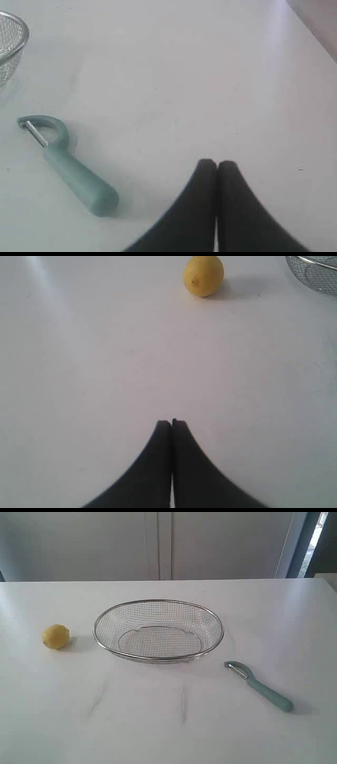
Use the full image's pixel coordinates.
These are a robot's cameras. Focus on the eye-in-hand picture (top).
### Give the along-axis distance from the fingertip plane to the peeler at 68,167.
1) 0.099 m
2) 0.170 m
2)

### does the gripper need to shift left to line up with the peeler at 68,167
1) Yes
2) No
1)

